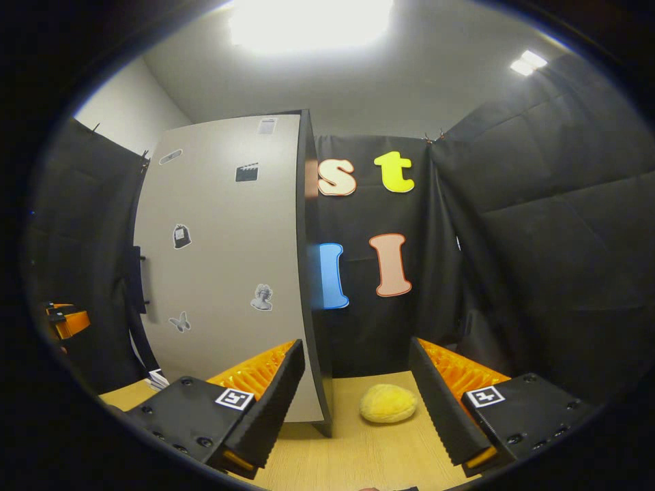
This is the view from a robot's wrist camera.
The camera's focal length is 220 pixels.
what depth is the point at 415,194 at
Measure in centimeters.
87.4
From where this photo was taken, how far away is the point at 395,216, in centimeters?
86.4
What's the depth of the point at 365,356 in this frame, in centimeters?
76.9
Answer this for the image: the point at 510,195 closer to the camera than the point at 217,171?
No
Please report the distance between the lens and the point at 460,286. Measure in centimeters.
71.7
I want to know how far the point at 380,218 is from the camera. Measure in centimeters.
86.7
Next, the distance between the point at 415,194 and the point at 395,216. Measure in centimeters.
15.3
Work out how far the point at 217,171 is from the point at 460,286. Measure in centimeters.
87.0
